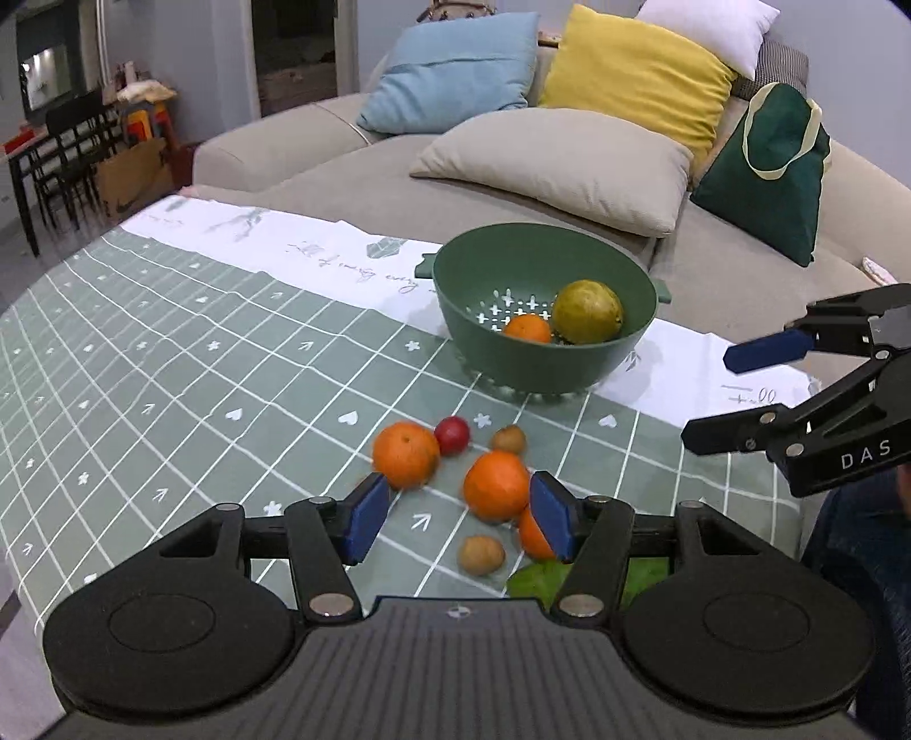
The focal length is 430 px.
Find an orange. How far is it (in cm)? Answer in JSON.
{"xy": [495, 489], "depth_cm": 25.2}
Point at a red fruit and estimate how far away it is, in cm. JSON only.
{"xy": [454, 435], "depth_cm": 30.3}
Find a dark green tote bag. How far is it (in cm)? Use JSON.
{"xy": [763, 183], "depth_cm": 52.0}
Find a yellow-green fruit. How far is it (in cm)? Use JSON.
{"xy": [586, 312], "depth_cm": 36.0}
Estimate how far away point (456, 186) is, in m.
0.66
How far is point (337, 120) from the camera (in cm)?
91.2
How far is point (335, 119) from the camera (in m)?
0.92
